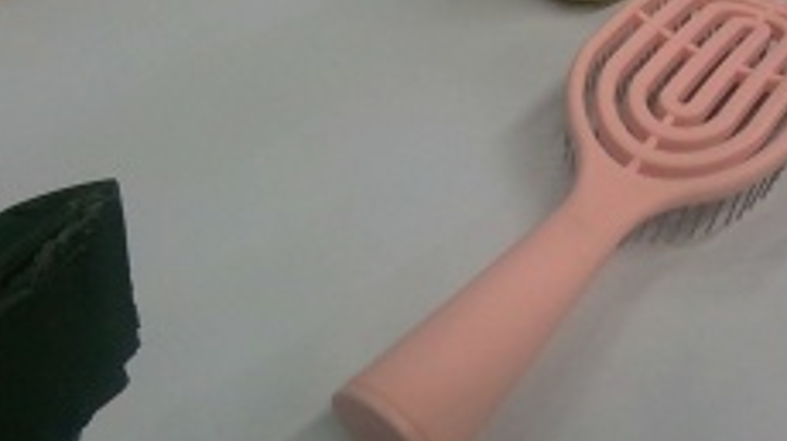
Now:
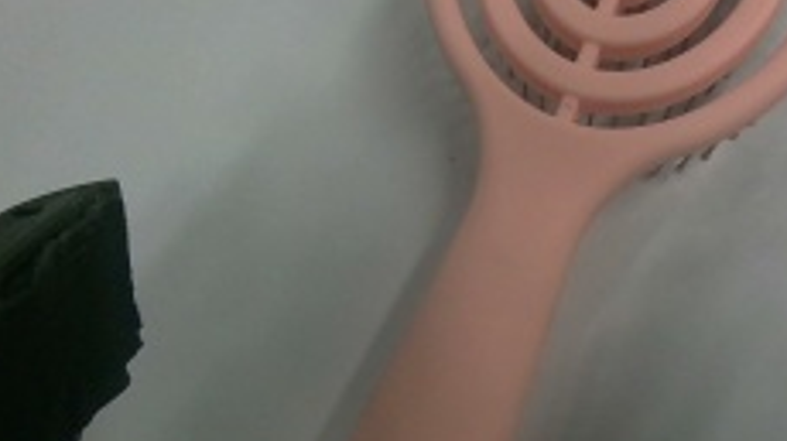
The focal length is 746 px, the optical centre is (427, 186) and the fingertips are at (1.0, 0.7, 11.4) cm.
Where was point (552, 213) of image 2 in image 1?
[614, 210]
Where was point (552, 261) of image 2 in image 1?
[608, 232]
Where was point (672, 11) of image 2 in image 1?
[704, 129]
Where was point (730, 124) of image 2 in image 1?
[728, 190]
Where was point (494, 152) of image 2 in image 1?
[584, 178]
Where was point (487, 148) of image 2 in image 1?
[580, 176]
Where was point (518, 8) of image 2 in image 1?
[616, 112]
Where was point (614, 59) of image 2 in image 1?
[666, 146]
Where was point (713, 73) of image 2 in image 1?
[722, 161]
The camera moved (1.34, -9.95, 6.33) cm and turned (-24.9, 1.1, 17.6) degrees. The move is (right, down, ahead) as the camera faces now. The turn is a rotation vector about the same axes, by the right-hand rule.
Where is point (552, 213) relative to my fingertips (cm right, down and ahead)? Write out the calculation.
Same point in image 1: (614, 210)
Lens distortion: small
Without the rotation = (614, 210) rotated by (24.9, -1.1, -17.6) degrees = (562, -190)
Disparity in y = -190 - 213 = -403 px
Pixels from centre = -190 - 186 = -376 px
Depth = (focal length · move down - pixels from centre · move ahead) / disparity = (746 · (-9.95) - (-376) · 6.33) / (-403) = (-7422.7 - (-2380.08)) / (-403) = -5042.62 / (-403) = 12.5 cm
Right of the camera = (x - centre x) · depth / focal length = (552 - 427) · 12.5 / 746 = 2.1 cm
Down from the camera = (y - centre y) · depth / focal length = (213 - 186) · 12.5 / 746 = 0.5 cm
Offset = (right, down, depth) - fingertips = (2.1, 0.5, 12.5) - (1.0, 0.7, 11.4) = (1.1, -0.2, 1.1) cm
Between the fingers? maybe
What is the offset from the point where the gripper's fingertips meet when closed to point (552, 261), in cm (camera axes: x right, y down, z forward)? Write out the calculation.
Same point in image 1: (608, 232)
Lens distortion: small
Without the rotation = (608, 232) rotated by (24.9, -1.1, -17.6) degrees = (561, -162)
Disparity in y = -162 - 261 = -423 px
Pixels from centre = -162 - 186 = -348 px
Depth = (focal length · move down - pixels from centre · move ahead) / disparity = (746 · (-9.95) - (-348) · 6.33) / (-423) = (-7422.7 - (-2202.84)) / (-423) = -5219.86 / (-423) = 12.3 cm
Right of the camera = (x - centre x) · depth / focal length = (552 - 427) · 12.3 / 746 = 2.1 cm
Down from the camera = (y - centre y) · depth / focal length = (261 - 186) · 12.3 / 746 = 1.2 cm
Offset = (right, down, depth) - fingertips = (2.1, 1.2, 12.3) - (1.0, 0.7, 11.4) = (1.1, 0.5, 0.9) cm
Between the fingers? maybe
